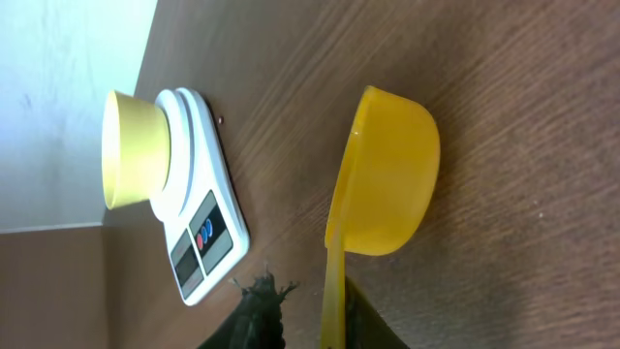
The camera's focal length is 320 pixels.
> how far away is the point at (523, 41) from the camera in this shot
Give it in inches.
Somewhere near 4.4 inches.
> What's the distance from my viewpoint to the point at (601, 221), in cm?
The point at (601, 221) sits about 9.5 centimetres away.
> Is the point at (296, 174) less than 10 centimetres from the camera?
No
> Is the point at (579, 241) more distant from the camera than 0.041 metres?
Yes
